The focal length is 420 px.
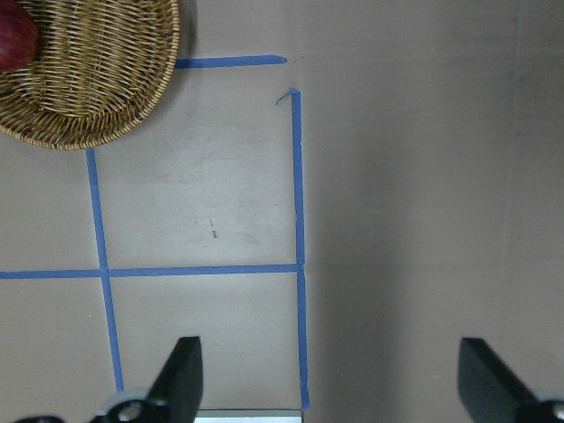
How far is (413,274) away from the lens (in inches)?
19.57

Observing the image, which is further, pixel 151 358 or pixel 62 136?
pixel 151 358

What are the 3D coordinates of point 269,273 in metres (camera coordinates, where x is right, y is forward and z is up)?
(-0.015, 0.505, -0.074)

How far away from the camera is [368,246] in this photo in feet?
1.61

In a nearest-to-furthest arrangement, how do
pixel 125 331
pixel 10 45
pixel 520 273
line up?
pixel 10 45 → pixel 520 273 → pixel 125 331

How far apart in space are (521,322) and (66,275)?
0.56m

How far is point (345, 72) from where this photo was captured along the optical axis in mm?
451

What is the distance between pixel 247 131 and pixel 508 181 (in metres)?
0.30

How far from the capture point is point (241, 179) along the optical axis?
0.48 metres

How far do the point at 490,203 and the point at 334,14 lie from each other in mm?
269

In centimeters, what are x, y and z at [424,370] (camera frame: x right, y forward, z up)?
(17.8, 52.4, -20.0)

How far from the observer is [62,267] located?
1.695 feet

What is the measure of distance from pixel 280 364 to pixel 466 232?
0.28m

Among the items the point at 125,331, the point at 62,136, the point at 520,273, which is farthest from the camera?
the point at 125,331

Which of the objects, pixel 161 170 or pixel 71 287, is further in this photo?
pixel 71 287

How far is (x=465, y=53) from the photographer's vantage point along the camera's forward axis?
441mm

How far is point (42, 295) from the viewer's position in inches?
20.74

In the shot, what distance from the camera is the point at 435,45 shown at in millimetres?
441

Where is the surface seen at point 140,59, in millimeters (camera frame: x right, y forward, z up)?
(-150, 452, 162)

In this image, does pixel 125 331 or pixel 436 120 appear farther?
pixel 125 331

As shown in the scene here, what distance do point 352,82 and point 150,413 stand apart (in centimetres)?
41.5

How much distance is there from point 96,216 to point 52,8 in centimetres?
22.7

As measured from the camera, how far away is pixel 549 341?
0.51 m
